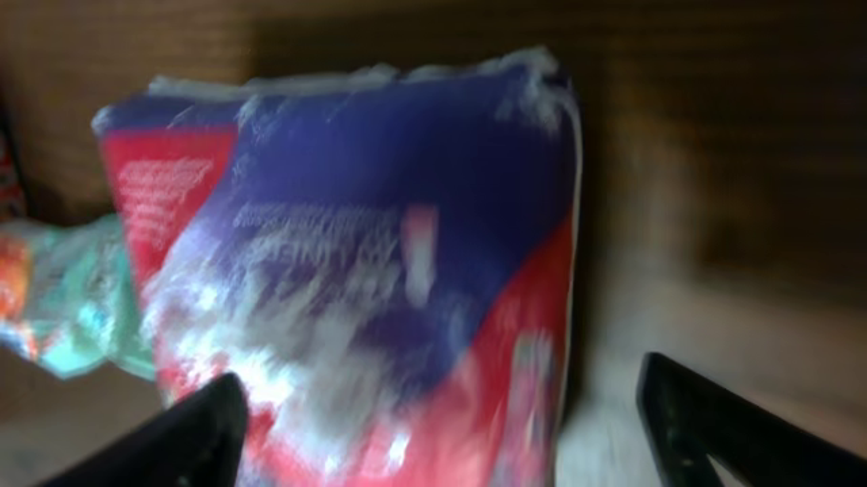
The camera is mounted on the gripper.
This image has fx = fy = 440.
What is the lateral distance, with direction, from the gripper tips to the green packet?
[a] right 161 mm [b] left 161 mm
[b] left 161 mm
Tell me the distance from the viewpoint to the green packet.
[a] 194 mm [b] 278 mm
[a] 194 mm
